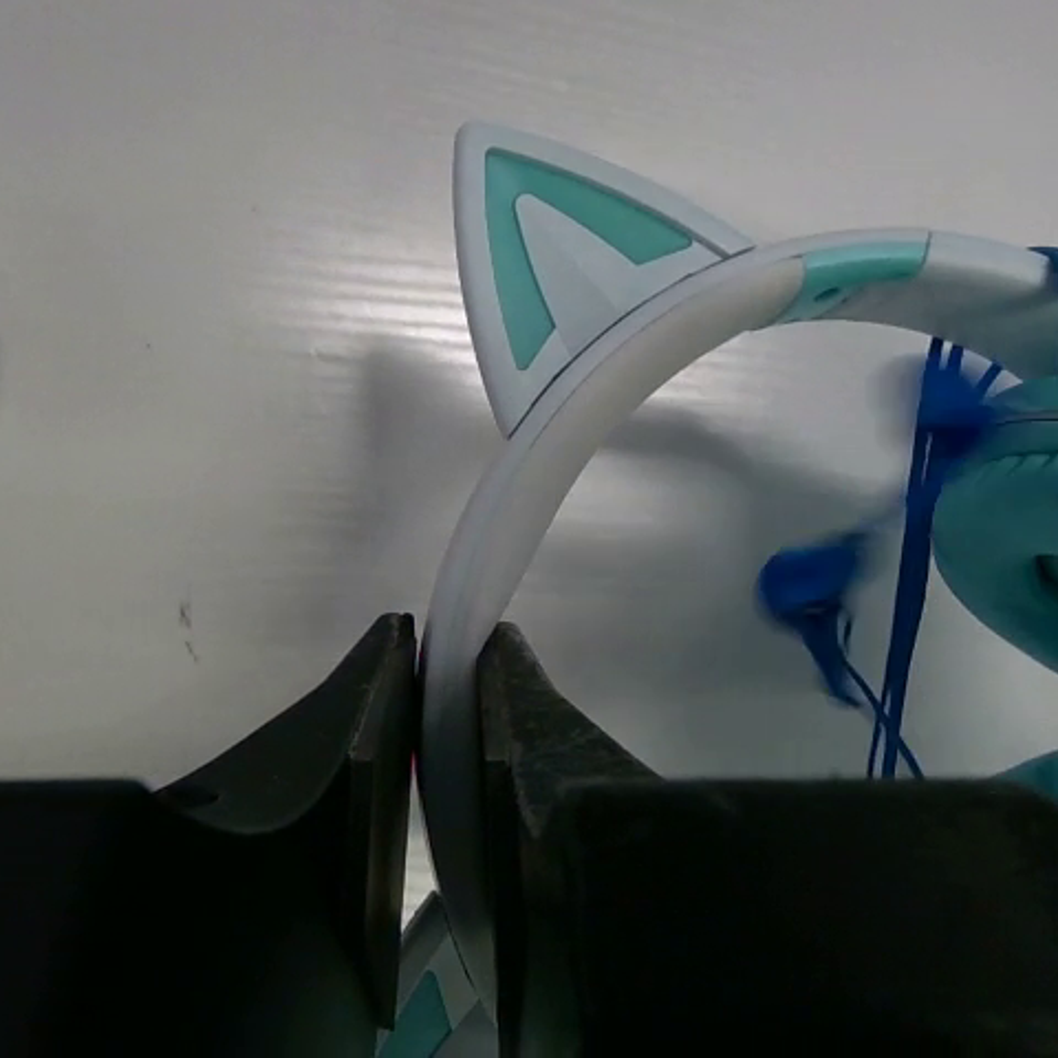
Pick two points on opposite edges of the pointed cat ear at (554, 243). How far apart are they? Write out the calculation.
Real size ≈ 3.6 cm
Endpoints: (463, 126), (615, 321)
Size in pixels = sqrt((615 - 463)^2 + (321 - 126)^2) = 247 px
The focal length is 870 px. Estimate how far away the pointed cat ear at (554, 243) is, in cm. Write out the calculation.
Depth = focal length * real size / size in pixels = 870 * 3.6 / 247 = 12.7 cm
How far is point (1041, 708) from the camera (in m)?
0.245
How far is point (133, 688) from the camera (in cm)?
18.7
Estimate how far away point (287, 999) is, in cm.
6.2
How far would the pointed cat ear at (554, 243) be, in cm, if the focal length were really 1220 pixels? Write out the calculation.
Depth = focal length * real size / size in pixels = 1220 * 3.6 / 247 = 17.8 cm
